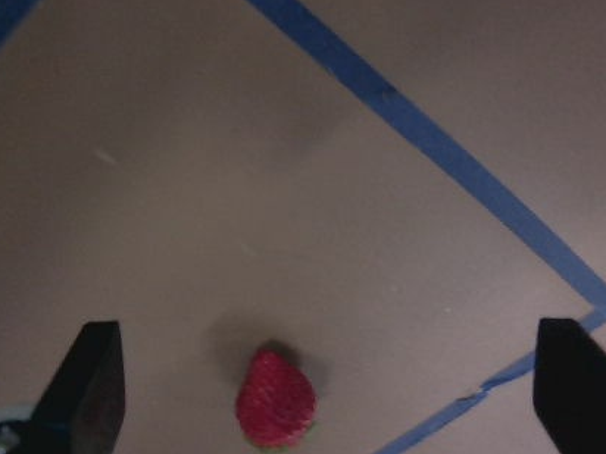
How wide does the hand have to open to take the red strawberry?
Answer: Around 29 millimetres across.
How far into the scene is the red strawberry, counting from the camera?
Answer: Around 256 millimetres.
